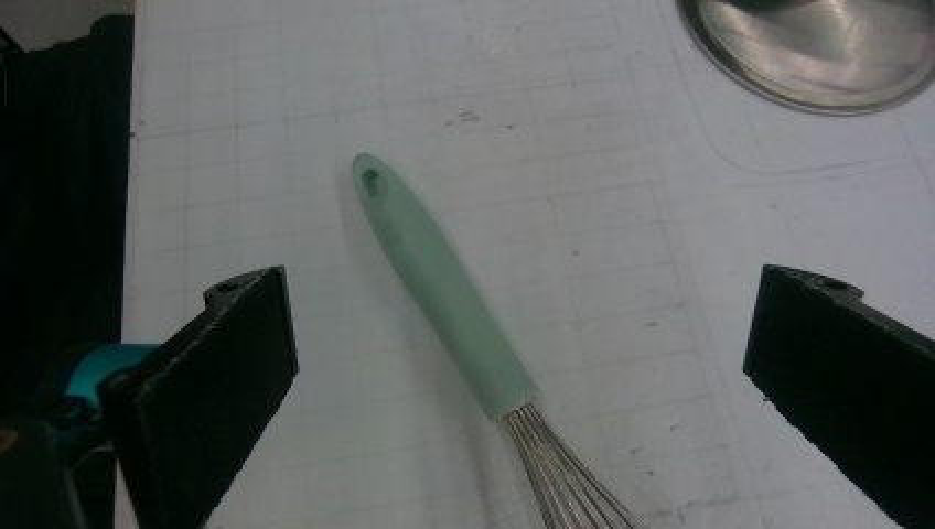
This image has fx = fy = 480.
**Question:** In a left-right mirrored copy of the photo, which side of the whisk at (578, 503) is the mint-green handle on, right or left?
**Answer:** Right.

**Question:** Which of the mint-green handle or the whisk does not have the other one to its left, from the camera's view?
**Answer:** The mint-green handle.

